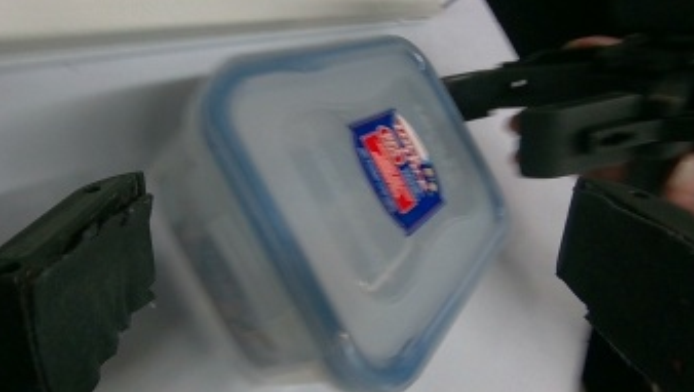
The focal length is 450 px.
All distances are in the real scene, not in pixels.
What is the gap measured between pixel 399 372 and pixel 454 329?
13.0cm

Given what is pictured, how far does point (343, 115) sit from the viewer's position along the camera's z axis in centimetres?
12.9

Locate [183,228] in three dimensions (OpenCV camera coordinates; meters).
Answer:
(-0.047, 0.009, 0.126)

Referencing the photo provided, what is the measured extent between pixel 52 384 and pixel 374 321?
2.75 inches

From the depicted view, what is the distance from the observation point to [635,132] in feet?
0.540

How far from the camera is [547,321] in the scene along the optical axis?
323 mm

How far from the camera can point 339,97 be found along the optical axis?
0.131 metres

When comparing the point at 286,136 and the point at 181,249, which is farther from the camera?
the point at 181,249

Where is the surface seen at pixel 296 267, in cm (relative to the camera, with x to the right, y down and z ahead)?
(-1.1, 1.6, 9.8)

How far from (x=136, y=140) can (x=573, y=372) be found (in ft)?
1.080

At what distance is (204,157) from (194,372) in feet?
0.218

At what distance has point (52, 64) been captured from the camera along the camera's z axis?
12.0 cm

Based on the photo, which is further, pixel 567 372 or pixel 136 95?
pixel 567 372

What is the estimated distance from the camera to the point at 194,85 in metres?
0.156

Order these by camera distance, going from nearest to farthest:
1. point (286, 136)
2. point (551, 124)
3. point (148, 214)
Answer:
point (148, 214) < point (286, 136) < point (551, 124)

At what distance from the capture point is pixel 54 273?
0.059 metres

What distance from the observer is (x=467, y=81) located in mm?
229
